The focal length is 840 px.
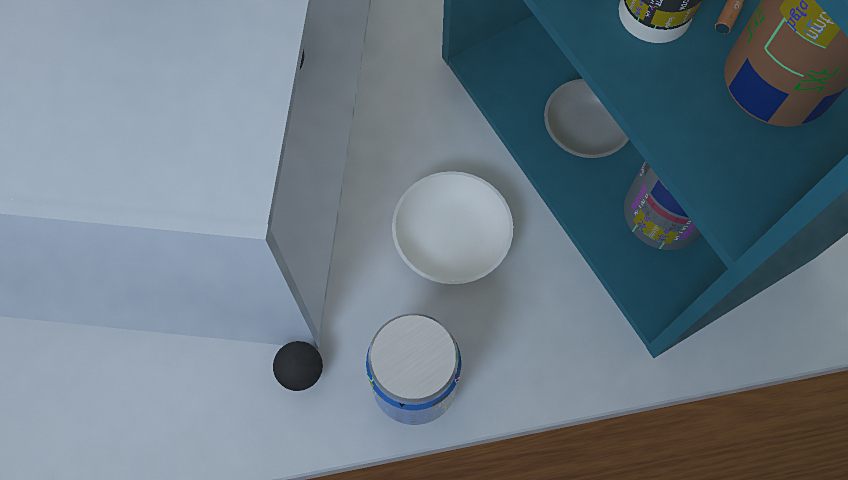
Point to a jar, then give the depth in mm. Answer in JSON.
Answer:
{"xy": [413, 368], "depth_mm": 600}

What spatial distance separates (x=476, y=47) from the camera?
0.796 meters

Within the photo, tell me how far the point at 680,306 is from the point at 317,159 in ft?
1.113

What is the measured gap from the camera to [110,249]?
509mm

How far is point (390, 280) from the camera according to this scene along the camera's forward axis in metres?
0.725

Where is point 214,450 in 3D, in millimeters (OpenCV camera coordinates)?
(-167, 168, 673)

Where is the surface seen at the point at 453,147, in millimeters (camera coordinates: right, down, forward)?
(27, -85, 770)

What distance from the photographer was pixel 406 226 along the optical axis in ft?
2.398

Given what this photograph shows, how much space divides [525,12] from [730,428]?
0.803m

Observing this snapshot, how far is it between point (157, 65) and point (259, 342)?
0.276 m

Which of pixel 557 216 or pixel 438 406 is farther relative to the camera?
pixel 557 216

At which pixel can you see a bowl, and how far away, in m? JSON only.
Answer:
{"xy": [582, 122], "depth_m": 0.763}

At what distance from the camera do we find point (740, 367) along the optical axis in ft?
2.290

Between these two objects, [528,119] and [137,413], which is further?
[528,119]

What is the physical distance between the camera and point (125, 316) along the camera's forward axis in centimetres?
66.7

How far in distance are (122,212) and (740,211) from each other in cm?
36.5

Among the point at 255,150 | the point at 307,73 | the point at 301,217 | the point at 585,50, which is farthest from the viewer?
the point at 307,73

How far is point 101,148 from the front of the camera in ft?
1.590

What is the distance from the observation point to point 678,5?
522 mm
